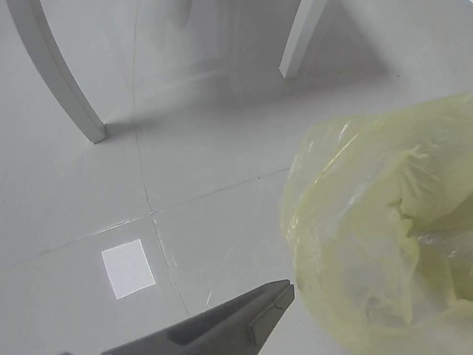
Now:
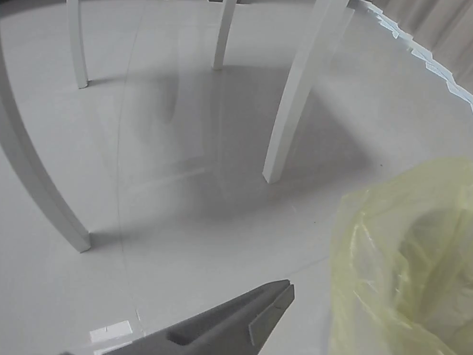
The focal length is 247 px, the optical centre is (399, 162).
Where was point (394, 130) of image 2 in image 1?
[415, 45]
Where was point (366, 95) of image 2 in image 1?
[391, 6]
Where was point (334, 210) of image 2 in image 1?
[347, 112]
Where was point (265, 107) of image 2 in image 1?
[285, 7]
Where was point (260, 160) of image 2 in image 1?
[277, 56]
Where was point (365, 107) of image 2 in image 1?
[388, 18]
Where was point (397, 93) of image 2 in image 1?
[423, 9]
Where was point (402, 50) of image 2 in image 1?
out of view
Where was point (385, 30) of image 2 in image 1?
out of view
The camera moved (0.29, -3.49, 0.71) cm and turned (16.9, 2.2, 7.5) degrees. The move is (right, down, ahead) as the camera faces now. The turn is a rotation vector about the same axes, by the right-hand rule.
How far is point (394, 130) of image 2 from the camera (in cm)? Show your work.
In image 1: (415, 45)
Lens distortion: too large to triangulate
Estimated depth ≈ 77.3 cm
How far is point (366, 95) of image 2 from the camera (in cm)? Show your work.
In image 1: (391, 6)
Lens distortion: too large to triangulate
Estimated depth ≈ 83.0 cm
